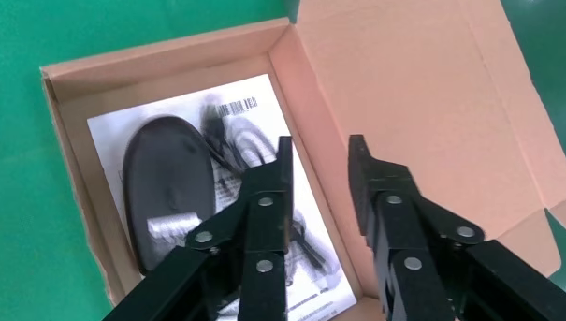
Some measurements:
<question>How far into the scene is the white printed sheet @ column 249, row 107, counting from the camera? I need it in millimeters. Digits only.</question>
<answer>334</answer>
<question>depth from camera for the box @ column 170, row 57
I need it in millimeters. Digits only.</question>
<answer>290</answer>
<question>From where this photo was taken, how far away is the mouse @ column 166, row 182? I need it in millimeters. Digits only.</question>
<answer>296</answer>
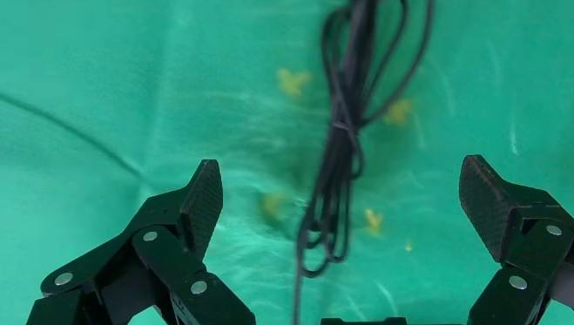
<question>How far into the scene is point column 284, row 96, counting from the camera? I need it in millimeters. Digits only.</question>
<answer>178</answer>
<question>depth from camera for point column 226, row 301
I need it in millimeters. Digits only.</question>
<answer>79</answer>
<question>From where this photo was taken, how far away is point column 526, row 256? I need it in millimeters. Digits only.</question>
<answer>86</answer>
